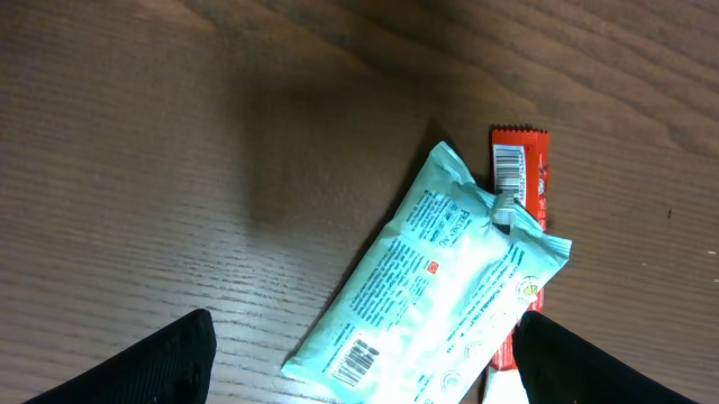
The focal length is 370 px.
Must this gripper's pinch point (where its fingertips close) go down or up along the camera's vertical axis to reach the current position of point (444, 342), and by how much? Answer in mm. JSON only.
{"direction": "down", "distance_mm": 31}

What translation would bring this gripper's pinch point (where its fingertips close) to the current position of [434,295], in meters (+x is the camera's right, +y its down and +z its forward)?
(0.033, 0.008, 0.068)

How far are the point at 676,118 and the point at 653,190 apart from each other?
4.2 cm

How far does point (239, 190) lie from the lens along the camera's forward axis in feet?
0.562

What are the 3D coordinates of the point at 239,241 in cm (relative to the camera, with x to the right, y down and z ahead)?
(-5.8, 1.9, 17.4)

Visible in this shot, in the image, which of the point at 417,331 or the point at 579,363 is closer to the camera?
the point at 579,363

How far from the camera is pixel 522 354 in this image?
92mm

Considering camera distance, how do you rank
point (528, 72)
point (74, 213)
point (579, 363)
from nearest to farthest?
point (579, 363) → point (74, 213) → point (528, 72)

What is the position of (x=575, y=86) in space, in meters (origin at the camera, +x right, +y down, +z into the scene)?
(0.112, -0.061, 0.190)

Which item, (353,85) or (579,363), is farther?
(353,85)

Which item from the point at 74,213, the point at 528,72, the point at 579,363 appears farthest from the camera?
the point at 528,72

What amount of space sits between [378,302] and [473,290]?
4.3cm

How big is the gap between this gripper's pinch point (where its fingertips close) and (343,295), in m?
0.076

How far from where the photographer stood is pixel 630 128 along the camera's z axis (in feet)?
0.646

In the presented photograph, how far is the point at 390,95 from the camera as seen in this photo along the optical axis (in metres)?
0.177

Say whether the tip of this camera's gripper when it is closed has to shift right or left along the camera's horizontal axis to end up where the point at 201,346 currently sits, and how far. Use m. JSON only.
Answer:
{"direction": "left", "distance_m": 0.040}

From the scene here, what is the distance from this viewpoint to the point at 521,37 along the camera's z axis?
184 millimetres

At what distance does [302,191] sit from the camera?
0.176 m

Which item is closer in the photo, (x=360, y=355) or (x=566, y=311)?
(x=360, y=355)

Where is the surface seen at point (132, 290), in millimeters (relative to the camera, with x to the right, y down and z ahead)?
(-108, 41, 169)

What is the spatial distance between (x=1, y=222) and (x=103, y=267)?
0.045 meters

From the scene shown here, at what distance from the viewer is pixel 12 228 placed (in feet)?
0.522

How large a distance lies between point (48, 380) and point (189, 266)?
8.2cm

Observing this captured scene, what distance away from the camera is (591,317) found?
0.204 meters

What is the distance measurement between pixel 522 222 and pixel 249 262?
0.131 metres

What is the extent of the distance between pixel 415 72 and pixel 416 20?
0.080 ft

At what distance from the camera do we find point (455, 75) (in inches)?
7.12
